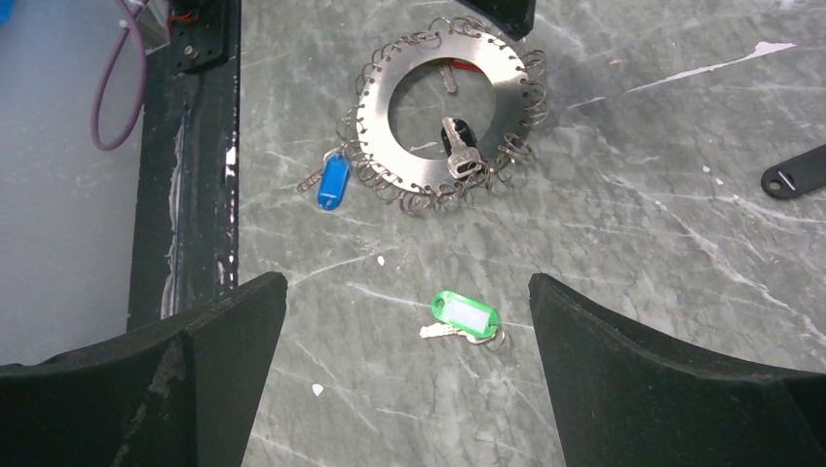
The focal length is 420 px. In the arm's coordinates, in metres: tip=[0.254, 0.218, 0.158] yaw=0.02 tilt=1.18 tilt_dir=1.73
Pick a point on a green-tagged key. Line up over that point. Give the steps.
Green-tagged key: at (466, 313)
Where the gripper would land: (481, 318)
Offset right in the image ≈ -0.011 m
Offset up in the image ≈ 0.003 m
Image right, in the arm's axes = (cos(yaw), sin(yaw)) = (cos(0.02), sin(0.02)) = (1.000, 0.020)
Image up, in the arm's axes = (-sin(yaw), cos(yaw)) = (-0.020, 1.000)
Move = offset right × image right + offset up × image up = -0.011 × (1.000, 0.020) + 0.003 × (-0.020, 1.000) = (-0.011, 0.003) m
New position = tip + move = (0.254, 0.218) + (-0.011, 0.003) = (0.243, 0.221) m
Length of the move = √((-0.011)² + 0.003²) = 0.011 m
Lined up before the move (within 0.02 m)? 0.011 < 0.02, so yes
